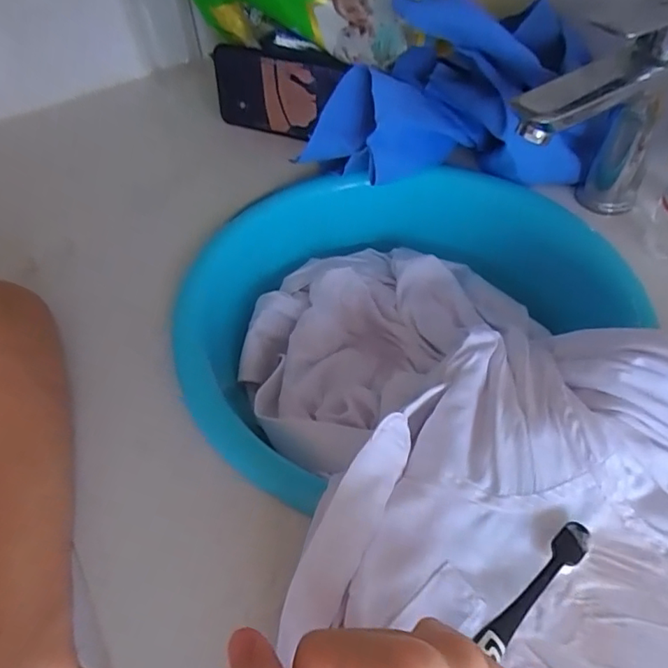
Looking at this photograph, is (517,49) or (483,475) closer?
(483,475)

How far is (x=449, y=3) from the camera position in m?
0.382

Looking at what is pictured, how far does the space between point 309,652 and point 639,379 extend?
0.242m

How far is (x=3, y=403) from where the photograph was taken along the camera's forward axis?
0.983 ft

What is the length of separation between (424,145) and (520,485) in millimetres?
308

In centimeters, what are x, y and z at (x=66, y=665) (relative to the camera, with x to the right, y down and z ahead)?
(-13.0, 16.0, 25.7)

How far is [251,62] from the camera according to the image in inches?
20.73

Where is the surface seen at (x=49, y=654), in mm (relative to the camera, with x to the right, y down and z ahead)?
(-136, 153, 254)

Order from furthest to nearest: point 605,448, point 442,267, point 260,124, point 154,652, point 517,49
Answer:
1. point 260,124
2. point 442,267
3. point 517,49
4. point 605,448
5. point 154,652

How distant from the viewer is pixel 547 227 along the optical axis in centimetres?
45.4

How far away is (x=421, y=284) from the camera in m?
0.452

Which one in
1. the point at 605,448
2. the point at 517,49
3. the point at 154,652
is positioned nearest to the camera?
the point at 154,652

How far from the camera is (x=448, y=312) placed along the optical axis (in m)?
0.431

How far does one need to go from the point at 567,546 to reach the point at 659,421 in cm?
9.5

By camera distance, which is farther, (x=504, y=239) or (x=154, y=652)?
(x=504, y=239)

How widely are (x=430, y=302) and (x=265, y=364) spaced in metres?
0.146

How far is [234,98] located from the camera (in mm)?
558

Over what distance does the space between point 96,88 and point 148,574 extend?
23.49 inches

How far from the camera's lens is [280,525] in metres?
0.300

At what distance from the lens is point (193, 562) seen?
0.293 m

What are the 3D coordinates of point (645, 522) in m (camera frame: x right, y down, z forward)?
(0.167, 0.101, 0.285)

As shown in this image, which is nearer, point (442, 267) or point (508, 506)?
point (508, 506)

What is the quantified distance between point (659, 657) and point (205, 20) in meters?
0.690
